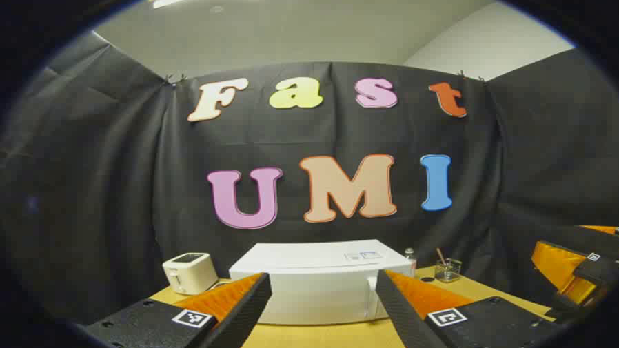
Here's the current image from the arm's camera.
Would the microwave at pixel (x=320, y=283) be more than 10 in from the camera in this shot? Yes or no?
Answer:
yes
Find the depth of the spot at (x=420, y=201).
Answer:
31.2 in
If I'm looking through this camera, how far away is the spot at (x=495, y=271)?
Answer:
26.1 in
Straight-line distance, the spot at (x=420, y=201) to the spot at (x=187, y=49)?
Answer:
77.9 in
